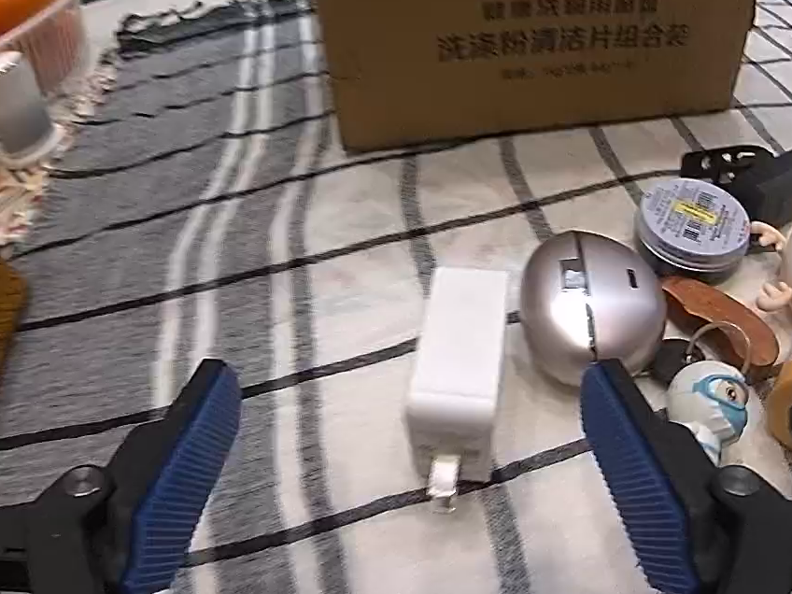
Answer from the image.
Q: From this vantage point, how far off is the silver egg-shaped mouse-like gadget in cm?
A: 17.2 centimetres from the camera.
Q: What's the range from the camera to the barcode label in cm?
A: Somewhere near 20.8 centimetres.
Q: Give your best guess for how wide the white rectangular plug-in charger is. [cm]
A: It measures about 2.3 centimetres.
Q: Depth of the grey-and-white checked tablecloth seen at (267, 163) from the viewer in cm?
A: It's about 29.6 centimetres away.
